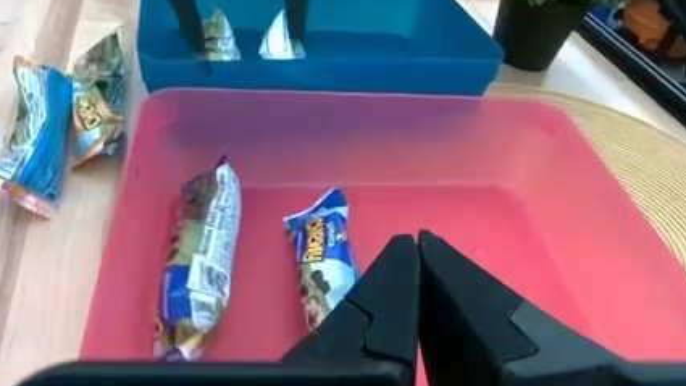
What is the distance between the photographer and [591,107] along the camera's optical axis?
0.474 m

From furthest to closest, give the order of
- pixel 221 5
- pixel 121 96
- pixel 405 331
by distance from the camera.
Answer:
pixel 221 5, pixel 121 96, pixel 405 331

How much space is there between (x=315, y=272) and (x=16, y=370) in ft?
0.439

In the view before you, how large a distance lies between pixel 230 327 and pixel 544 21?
0.382 metres

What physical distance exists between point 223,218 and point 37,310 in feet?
0.309

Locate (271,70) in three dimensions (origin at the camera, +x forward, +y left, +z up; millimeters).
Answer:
(316, 43, 75)

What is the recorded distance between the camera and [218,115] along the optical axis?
0.973ft

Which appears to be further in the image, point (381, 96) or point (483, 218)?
point (483, 218)

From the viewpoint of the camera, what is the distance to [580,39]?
0.588 metres

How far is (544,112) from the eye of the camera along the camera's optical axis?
31.6cm

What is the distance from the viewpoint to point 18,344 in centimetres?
23.8

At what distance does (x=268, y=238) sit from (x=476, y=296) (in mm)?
236

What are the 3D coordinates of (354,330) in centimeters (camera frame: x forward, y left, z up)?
(6.6, -0.1, -1.7)

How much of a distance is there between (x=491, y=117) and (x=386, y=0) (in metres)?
0.221

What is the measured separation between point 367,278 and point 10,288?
9.49 inches

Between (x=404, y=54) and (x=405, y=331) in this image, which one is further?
(x=404, y=54)

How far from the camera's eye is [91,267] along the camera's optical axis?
27.3 centimetres

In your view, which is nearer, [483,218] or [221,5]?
[483,218]

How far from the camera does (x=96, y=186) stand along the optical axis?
0.312 meters

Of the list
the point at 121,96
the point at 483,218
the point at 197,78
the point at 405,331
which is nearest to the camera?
the point at 405,331

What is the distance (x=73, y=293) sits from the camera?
26.1 cm

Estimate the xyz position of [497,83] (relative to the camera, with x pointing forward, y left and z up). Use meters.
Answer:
(0.484, -0.146, 0.104)

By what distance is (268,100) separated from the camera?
11.69 inches
